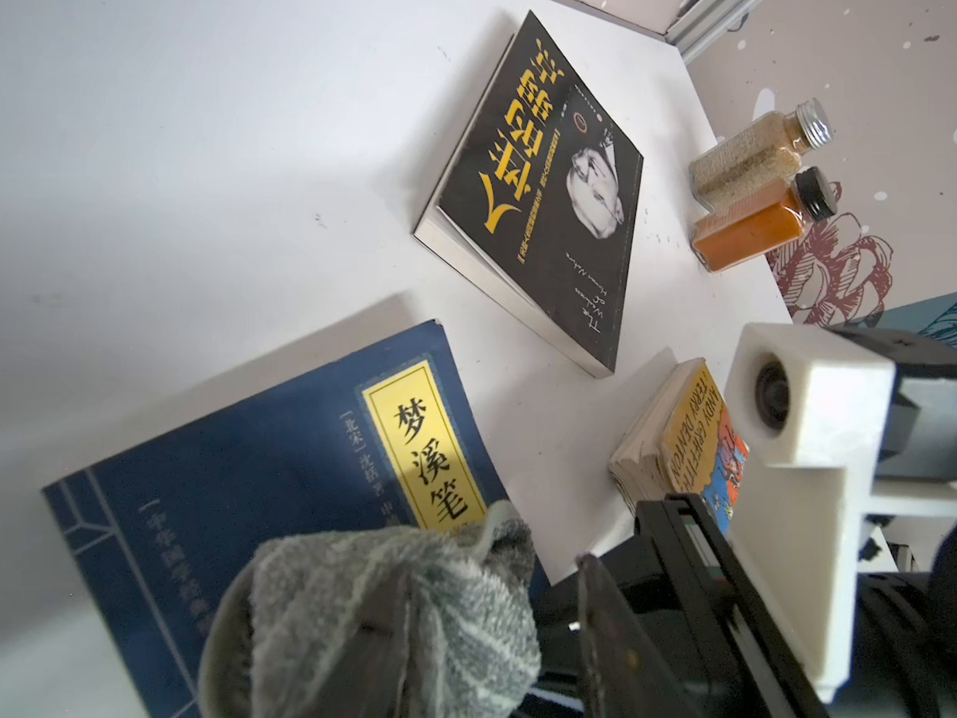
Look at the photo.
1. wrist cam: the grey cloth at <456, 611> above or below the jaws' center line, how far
down 13 mm
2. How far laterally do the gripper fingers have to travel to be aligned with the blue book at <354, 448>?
left 52 mm
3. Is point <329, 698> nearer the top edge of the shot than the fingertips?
no
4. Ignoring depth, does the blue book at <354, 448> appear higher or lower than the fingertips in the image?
higher
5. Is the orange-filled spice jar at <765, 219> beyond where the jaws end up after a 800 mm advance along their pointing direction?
no
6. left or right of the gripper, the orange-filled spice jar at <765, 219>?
right
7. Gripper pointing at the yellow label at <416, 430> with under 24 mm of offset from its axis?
no
